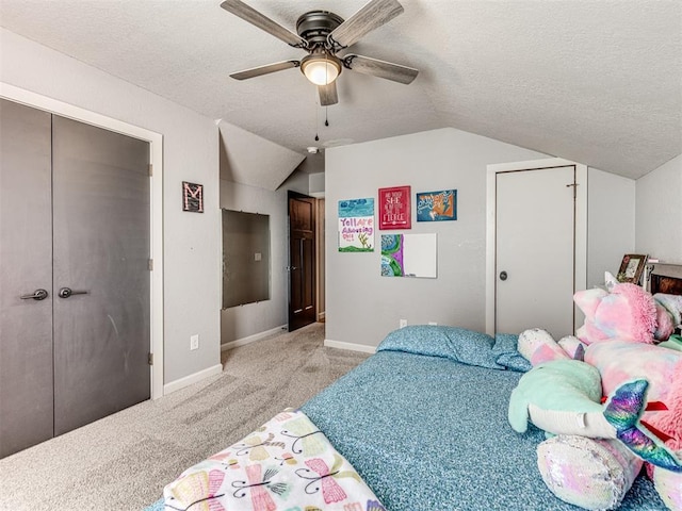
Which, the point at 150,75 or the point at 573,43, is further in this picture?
the point at 150,75

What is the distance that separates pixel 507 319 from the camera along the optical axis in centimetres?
314

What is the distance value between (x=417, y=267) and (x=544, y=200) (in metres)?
1.33

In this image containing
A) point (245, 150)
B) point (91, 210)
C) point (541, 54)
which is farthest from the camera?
point (245, 150)

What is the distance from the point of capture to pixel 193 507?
2.31 feet

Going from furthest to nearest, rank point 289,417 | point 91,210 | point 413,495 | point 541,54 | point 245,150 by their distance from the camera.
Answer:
1. point 245,150
2. point 91,210
3. point 541,54
4. point 289,417
5. point 413,495

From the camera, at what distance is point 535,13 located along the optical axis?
1214 millimetres

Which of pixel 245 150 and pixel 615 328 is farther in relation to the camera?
pixel 245 150

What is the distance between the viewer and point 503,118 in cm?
239

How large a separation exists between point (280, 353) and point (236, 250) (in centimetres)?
143

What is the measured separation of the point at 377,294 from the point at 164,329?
2.16 m

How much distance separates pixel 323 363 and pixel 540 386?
2.55 m

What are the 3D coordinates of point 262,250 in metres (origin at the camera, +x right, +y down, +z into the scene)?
(-1.11, -0.07, 4.58)

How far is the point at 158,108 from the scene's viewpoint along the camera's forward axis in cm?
264

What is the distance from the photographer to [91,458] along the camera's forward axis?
1.85m

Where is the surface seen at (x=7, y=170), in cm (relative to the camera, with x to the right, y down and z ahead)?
(-193, -49, 187)

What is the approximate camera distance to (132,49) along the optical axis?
200 centimetres

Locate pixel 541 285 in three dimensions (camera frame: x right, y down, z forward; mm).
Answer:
(1869, 283, 3002)

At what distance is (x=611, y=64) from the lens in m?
1.30

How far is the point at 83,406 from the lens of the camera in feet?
7.23

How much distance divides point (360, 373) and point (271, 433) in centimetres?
72

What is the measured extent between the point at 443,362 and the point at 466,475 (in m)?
0.92

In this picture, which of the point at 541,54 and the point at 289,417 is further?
the point at 541,54
